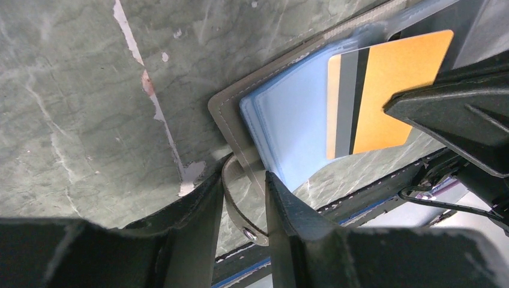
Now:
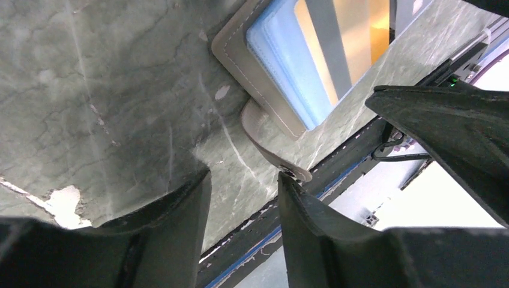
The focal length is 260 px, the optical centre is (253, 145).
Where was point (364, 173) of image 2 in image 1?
[386, 211]
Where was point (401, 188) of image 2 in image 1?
hidden
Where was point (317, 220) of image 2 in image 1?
on the gripper
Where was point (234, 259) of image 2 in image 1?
[260, 259]
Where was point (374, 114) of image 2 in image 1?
[413, 160]
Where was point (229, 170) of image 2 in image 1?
hidden
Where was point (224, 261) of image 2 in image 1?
[253, 258]
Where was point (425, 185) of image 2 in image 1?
hidden
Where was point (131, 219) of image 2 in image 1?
on the gripper
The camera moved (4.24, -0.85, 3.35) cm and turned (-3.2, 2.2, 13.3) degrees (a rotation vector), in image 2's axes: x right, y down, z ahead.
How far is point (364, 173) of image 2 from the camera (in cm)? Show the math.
In image 1: (386, 211)
Lens distortion: small
Corrected for the turn = (386, 211) rotated by (3.2, -2.2, -13.3) degrees = (382, 165)
Parallax in x = 382 - 364 = 18 px
Pixels from centre = 382 - 253 = 129 px
Depth = (focal length * move right - pixels from centre * move ahead) / parallax = (260 * 4.24 - 129 * 3.35) / 18 = (1102.4 - 432.15) / 18 = 670.25 / 18 = 37.2 cm
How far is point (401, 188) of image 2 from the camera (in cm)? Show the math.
In image 1: hidden, so can't triangulate
Depth: about 80.4 cm
